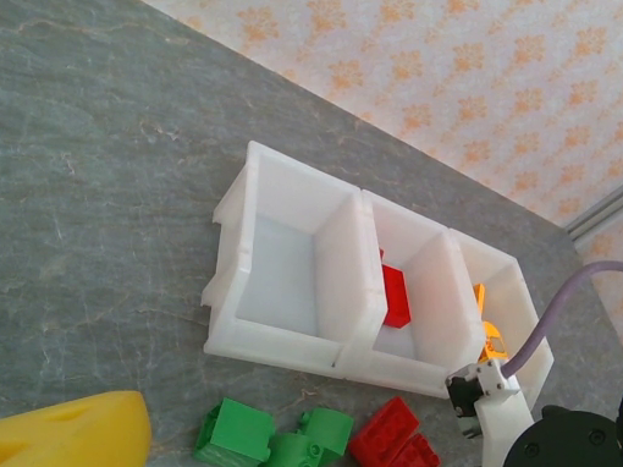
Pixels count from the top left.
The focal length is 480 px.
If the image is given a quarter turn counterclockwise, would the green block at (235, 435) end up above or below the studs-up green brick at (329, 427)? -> below
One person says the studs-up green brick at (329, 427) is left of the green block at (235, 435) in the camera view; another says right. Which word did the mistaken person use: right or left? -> left
